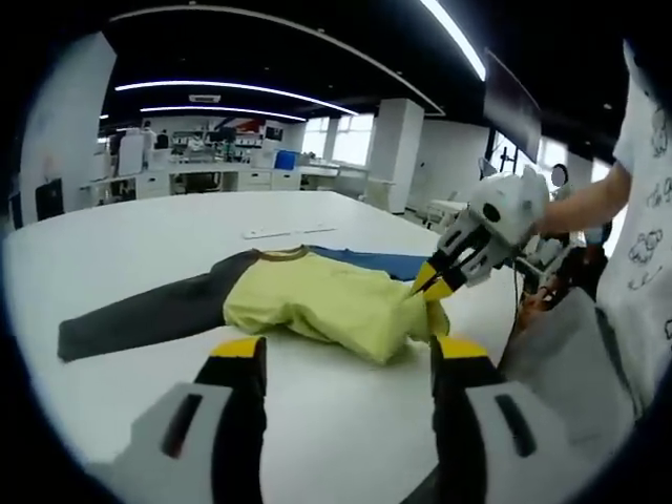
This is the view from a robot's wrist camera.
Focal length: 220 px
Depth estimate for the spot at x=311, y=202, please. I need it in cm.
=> Its depth is about 102.5 cm.
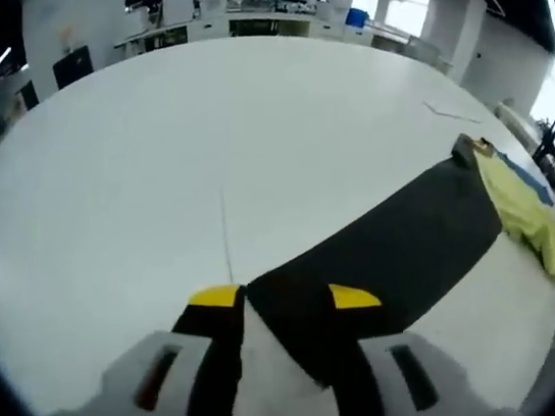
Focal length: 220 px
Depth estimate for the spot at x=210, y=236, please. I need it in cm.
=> Its depth is about 15.9 cm.
